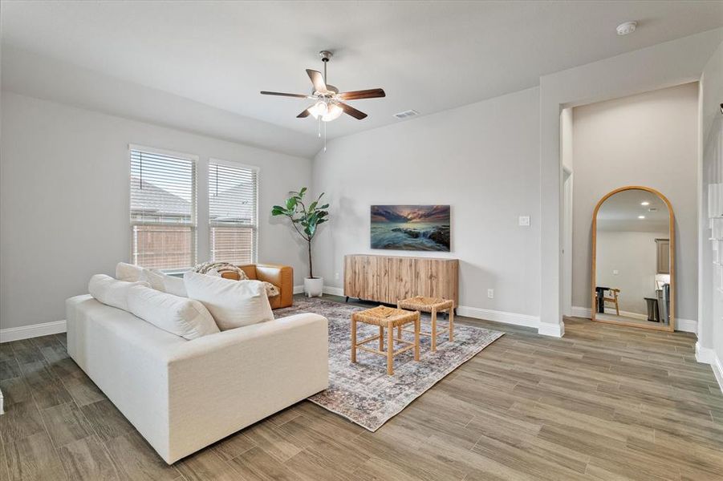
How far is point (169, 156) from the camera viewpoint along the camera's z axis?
516 cm

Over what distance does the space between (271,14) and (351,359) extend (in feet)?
10.2

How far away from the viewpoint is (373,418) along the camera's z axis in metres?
2.27

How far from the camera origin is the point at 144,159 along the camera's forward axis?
491 cm

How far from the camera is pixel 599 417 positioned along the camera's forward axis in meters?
2.32

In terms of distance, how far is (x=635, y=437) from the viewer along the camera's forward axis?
2.10 metres

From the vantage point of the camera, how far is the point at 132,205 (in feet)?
15.7

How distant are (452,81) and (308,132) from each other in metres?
2.98

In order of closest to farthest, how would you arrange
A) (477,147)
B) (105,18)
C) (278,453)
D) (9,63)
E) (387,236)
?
(278,453) < (105,18) < (9,63) < (477,147) < (387,236)

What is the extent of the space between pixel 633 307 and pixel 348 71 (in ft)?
15.5

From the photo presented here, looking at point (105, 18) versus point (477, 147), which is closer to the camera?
point (105, 18)

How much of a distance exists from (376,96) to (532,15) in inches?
57.1

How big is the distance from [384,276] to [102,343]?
3.76m

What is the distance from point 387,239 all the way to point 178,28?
3981 mm

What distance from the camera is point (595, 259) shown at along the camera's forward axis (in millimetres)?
4898

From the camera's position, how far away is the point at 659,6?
281cm

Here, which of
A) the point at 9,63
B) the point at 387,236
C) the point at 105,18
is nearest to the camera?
the point at 105,18

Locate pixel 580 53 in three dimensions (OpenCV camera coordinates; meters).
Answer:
(2.24, -1.92, 3.57)

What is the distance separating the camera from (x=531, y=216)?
177 inches

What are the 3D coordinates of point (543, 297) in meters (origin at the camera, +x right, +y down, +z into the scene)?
(2.19, 0.69, 4.20)

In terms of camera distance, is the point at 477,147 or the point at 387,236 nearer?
the point at 477,147

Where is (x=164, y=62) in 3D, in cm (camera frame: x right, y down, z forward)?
(-210, -190, 372)

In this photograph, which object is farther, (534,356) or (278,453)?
(534,356)
